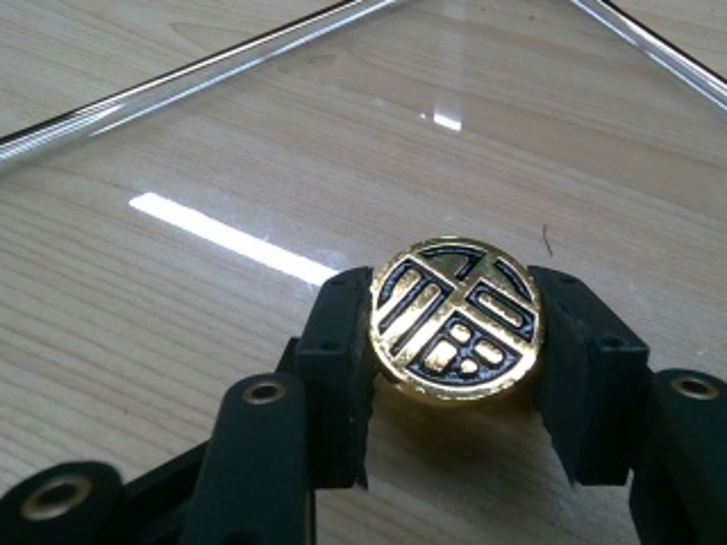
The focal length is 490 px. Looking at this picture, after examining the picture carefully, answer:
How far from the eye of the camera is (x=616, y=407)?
0.228 feet

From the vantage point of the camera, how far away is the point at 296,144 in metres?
0.152

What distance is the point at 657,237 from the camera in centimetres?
12.5

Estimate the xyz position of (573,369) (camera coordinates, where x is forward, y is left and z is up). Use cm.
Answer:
(7.4, -3.3, -1.5)

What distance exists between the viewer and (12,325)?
128 mm

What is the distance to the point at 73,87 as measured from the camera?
0.173m

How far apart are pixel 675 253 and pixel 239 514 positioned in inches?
4.83

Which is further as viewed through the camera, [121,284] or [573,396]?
[121,284]

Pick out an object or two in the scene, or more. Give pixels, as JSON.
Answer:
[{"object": "glass", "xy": [266, 146]}]

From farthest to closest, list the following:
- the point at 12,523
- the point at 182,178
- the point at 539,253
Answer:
the point at 182,178
the point at 539,253
the point at 12,523

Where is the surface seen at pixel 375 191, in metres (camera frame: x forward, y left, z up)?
(0.141, -0.004, 0.023)

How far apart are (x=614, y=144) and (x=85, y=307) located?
0.503ft

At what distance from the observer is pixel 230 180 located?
0.147m

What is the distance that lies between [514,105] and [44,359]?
0.484 ft

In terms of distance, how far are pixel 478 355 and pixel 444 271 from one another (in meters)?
0.018

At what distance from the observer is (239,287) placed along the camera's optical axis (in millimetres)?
129

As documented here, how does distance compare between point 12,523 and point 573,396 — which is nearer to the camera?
point 12,523

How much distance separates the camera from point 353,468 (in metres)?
0.074
